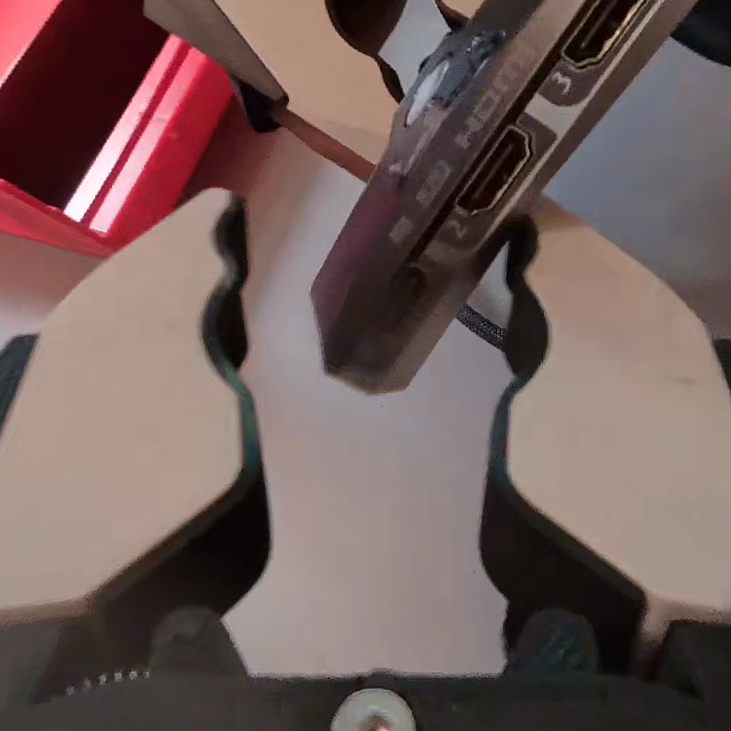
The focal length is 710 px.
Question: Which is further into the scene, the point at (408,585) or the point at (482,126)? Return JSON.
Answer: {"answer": "point at (408,585)"}

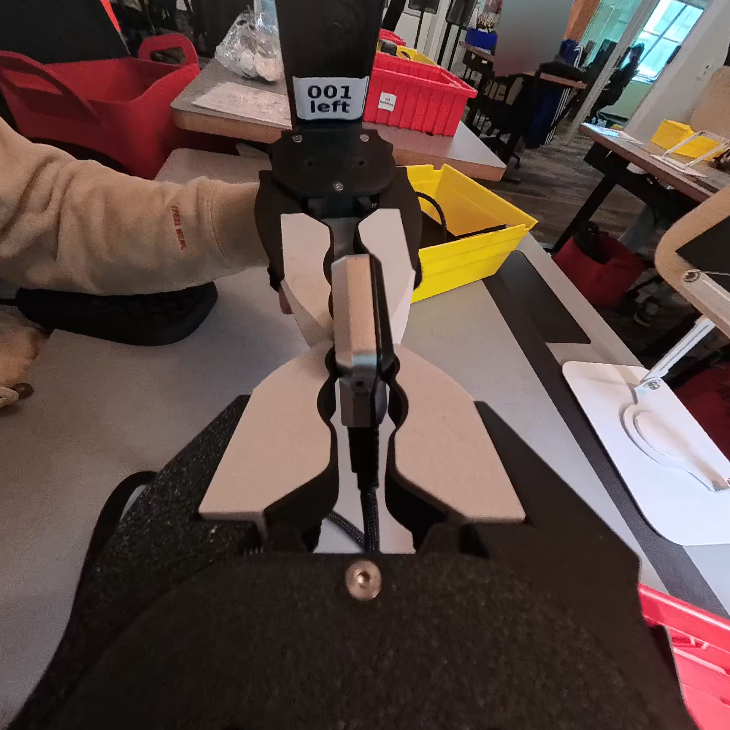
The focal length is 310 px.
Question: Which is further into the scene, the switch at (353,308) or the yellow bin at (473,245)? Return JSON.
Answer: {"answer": "yellow bin"}

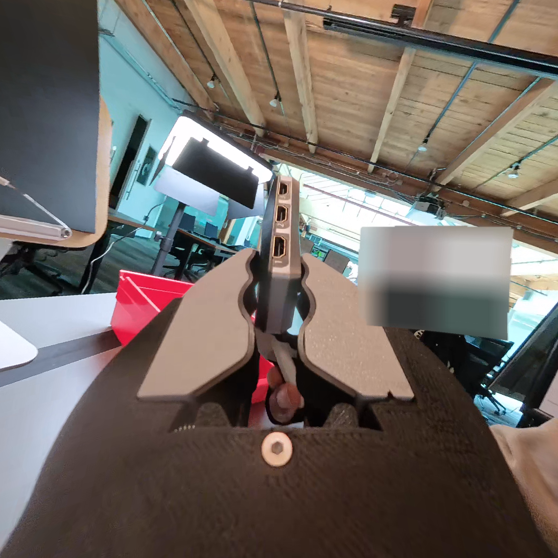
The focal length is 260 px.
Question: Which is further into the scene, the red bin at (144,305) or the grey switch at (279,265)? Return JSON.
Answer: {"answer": "red bin"}

